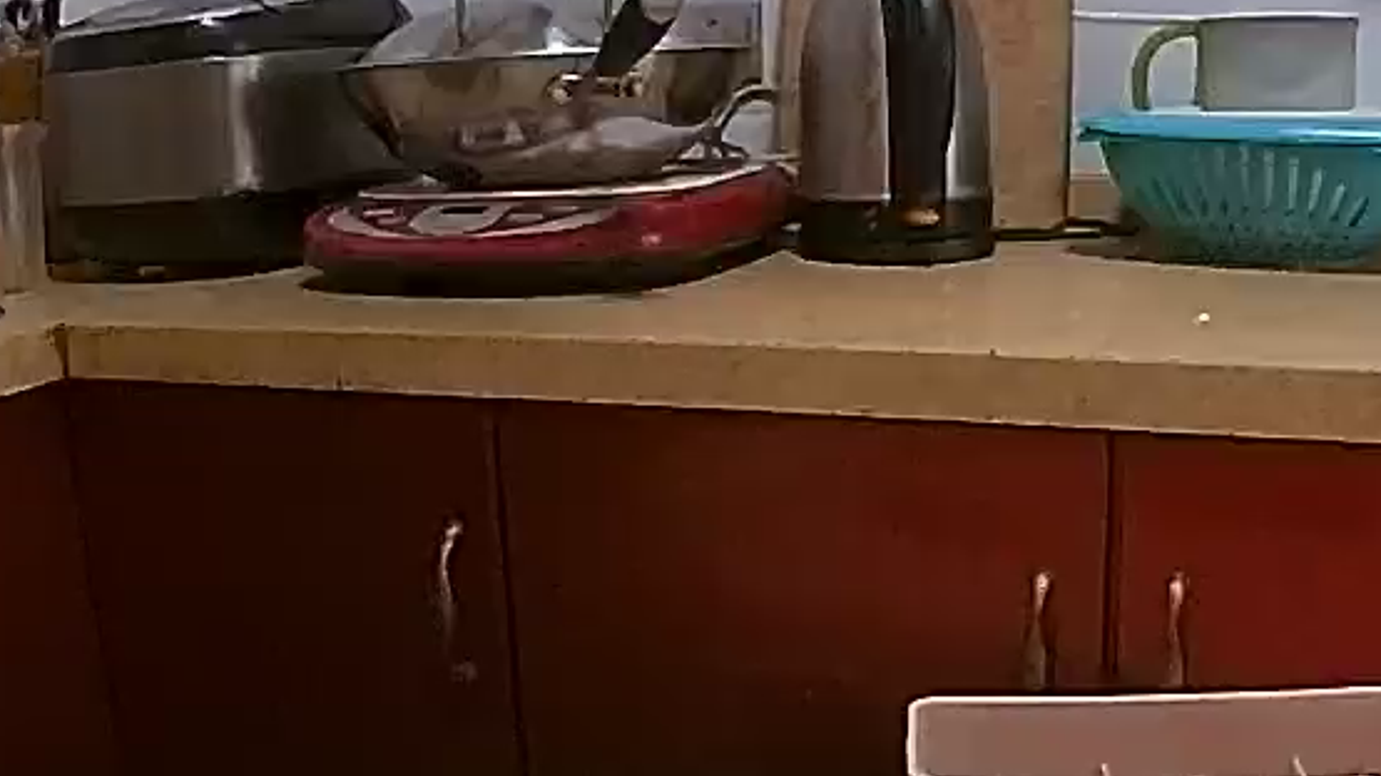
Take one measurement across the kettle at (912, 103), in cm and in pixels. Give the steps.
Physical span ≈ 13.8 cm
Endpoints: (799, 103), (989, 103)
Apparent span = 989 - 799 = 190 px
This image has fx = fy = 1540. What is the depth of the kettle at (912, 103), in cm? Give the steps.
Depth = focal length · physical span / apparent span = 1540 · 13.8 / 190 = 111.9 cm
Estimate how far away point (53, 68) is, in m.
1.13
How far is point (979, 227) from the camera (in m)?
1.12
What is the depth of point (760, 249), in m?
1.15
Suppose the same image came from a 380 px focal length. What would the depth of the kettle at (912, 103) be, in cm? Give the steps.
Depth = focal length · physical span / apparent span = 380 · 13.8 / 190 = 27.6 cm
